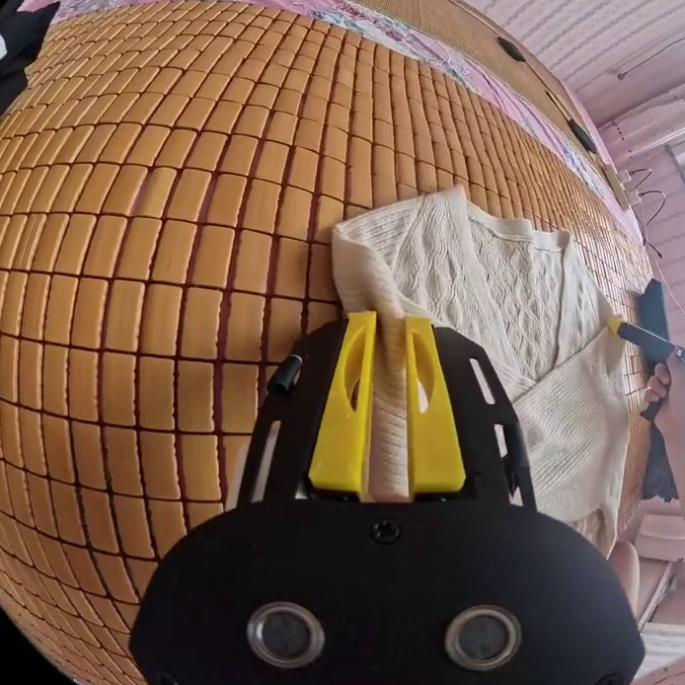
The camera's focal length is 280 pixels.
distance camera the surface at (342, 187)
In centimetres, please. Roughly 18.5 cm.
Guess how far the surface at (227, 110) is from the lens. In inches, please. Roughly 6.3 in.
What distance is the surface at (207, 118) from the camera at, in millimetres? Roughly 153 mm.
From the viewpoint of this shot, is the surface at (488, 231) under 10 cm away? No.
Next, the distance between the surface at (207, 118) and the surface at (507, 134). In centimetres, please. Roughly 40.9 cm.
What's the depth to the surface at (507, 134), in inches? Roughly 11.6 in.
